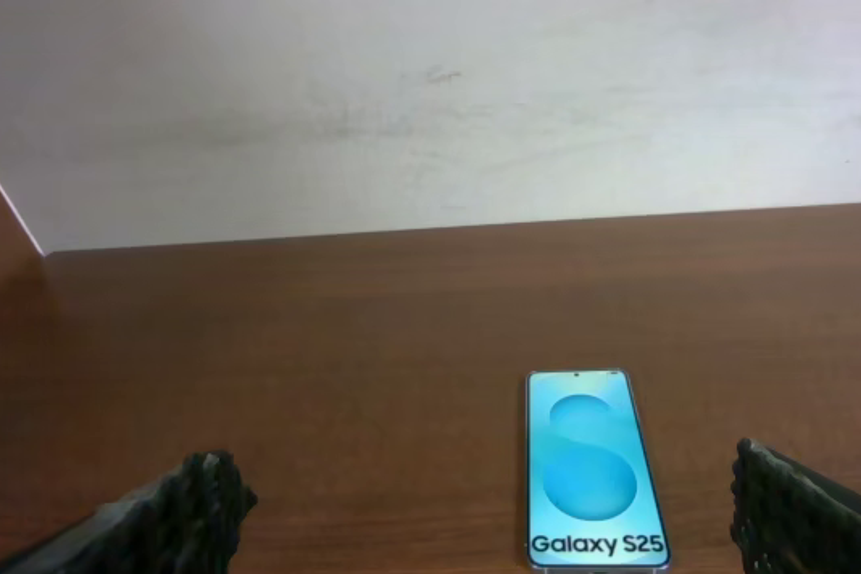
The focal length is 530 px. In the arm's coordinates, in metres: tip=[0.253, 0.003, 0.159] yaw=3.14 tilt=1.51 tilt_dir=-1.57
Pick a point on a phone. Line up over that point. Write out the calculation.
Phone: at (597, 534)
Going straight down, the gripper lands: below the picture
Offset right in the picture: about 0.044 m
Offset up in the picture: about 0.101 m
Picture right, in the arm's axes = (cos(yaw), sin(yaw)) = (cos(3.14), sin(3.14)) = (-1.000, 0.002)
Picture up, in the arm's axes = (-sin(yaw), cos(yaw)) = (-0.002, -1.000)
Move = offset right * picture right + offset up * picture up = 0.044 * (-1.000, 0.002) + 0.101 * (-0.002, -1.000) = (-0.044, -0.101) m
New position = tip + move = (0.253, 0.003) + (-0.044, -0.101) = (0.209, -0.098) m
Distance to move = sqrt((-0.044)^2 + (-0.101)^2) = 0.110 m
Lined up before the move (within 0.02 m)? 0.110 >= 0.02, so no
